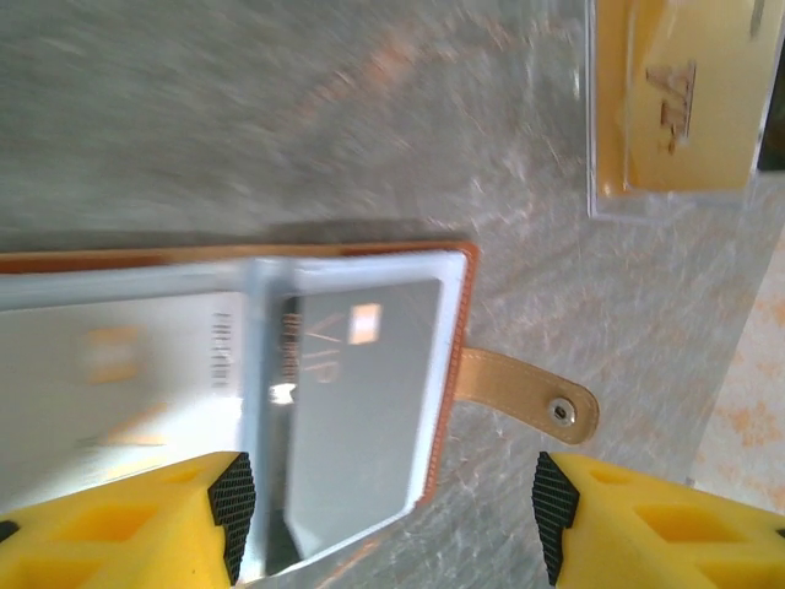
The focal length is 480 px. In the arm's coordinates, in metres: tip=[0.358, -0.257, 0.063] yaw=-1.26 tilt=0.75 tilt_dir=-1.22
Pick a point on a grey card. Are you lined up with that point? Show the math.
Grey card: at (357, 406)
Going straight down, the gripper lands at: (284, 388)
Gap right in the picture ~ 0.022 m
Gap up in the picture ~ -0.017 m
Picture right, in the arm's axes = (cos(yaw), sin(yaw)) = (cos(-1.26), sin(-1.26)) = (0.306, -0.952)
Picture up, in the arm's axes = (-sin(yaw), cos(yaw)) = (0.952, 0.306)
Move = gap right * picture right + gap up * picture up = 0.022 * (0.306, -0.952) + (-0.017) * (0.952, 0.306) = (-0.009, -0.026) m
Target = tip + move = (0.358, -0.257) + (-0.009, -0.026) = (0.349, -0.283) m
Distance to move = sqrt((-0.009)**2 + (-0.026)**2) = 0.028 m
Lined up (within 0.02 m)? 0.028 >= 0.02, so no
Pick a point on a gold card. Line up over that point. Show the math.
Gold card: at (687, 100)
Going straight down, the gripper lands at: (284, 388)
Gap right in the picture ~ 0.163 m
Gap up in the picture ~ 0.061 m
Picture right, in the arm's axes = (cos(yaw), sin(yaw)) = (cos(-1.26), sin(-1.26)) = (0.306, -0.952)
Picture up, in the arm's axes = (-sin(yaw), cos(yaw)) = (0.952, 0.306)
Move = gap right * picture right + gap up * picture up = 0.163 * (0.306, -0.952) + 0.061 * (0.952, 0.306) = (0.108, -0.137) m
Target = tip + move = (0.358, -0.257) + (0.108, -0.137) = (0.466, -0.394) m
Distance to move = sqrt(0.108**2 + (-0.137)**2) = 0.174 m
Lined up before the move (within 0.02 m)? 0.174 >= 0.02, so no
